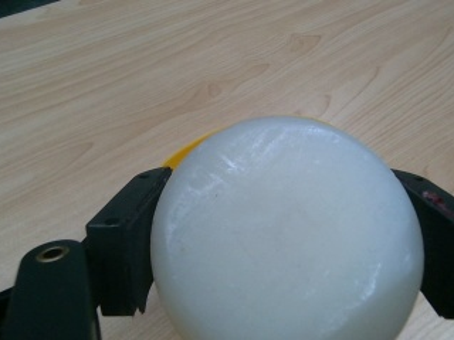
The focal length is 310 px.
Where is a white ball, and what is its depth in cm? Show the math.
Location: (288, 242)
Endpoints: (153, 228), (419, 228)
Apparent span = 419 - 153 = 266 px
Physical span ≈ 6.4 cm
Depth = focal length · physical span / apparent span = 310 · 6.4 / 266 = 7.5 cm
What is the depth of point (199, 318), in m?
0.07
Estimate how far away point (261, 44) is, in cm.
29.0
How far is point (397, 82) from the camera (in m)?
0.28
